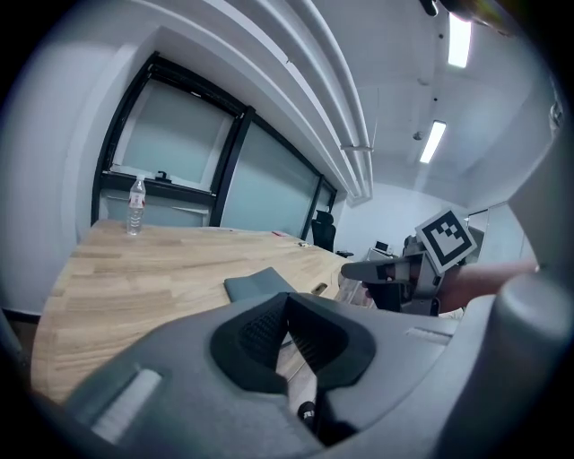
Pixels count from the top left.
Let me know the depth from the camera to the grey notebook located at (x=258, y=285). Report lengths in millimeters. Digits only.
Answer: 351
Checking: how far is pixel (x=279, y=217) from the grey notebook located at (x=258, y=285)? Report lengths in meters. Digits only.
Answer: 1.586
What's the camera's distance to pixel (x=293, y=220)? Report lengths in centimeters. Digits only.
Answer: 221.2
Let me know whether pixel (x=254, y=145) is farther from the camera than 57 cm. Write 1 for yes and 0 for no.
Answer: 1
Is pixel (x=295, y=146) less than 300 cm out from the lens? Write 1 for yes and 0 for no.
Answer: 1
